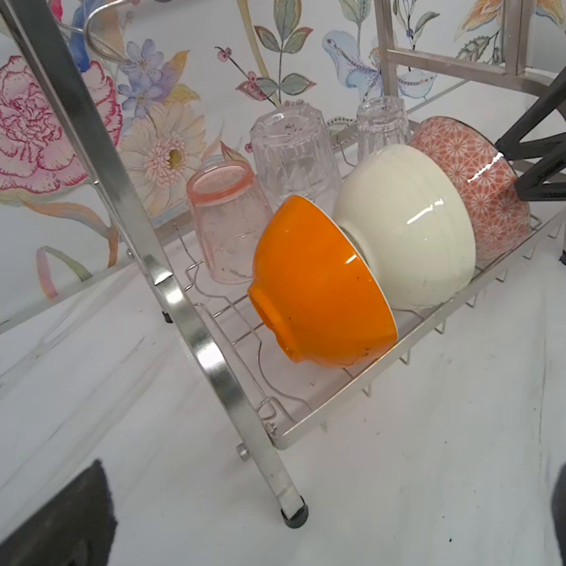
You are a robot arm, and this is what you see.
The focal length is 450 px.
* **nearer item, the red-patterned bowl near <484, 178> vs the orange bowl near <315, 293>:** the orange bowl
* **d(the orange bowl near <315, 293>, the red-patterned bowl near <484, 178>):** 13.7 centimeters
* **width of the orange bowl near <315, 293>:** 6.8 centimeters
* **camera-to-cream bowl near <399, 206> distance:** 28.3 centimeters
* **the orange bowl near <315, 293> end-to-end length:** 9.6 centimeters
